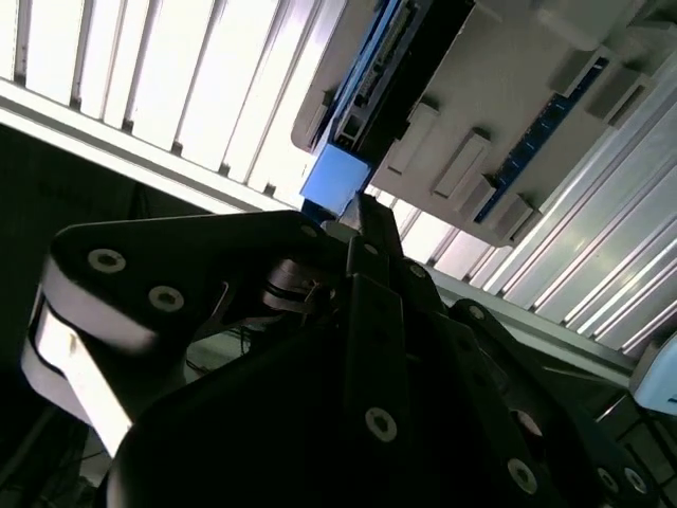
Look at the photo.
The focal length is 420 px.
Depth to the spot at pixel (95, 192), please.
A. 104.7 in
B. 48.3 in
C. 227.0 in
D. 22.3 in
B
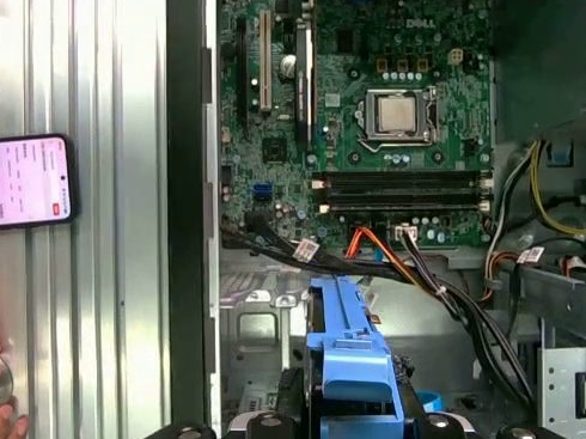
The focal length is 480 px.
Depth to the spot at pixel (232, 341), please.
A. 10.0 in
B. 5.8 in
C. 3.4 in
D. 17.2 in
D
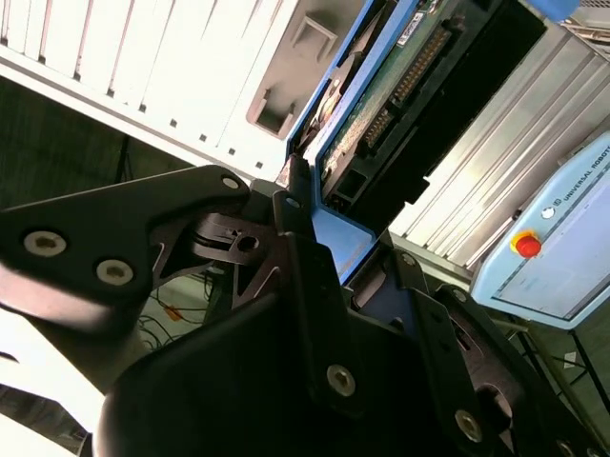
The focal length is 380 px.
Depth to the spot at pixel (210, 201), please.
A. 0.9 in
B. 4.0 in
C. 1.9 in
B
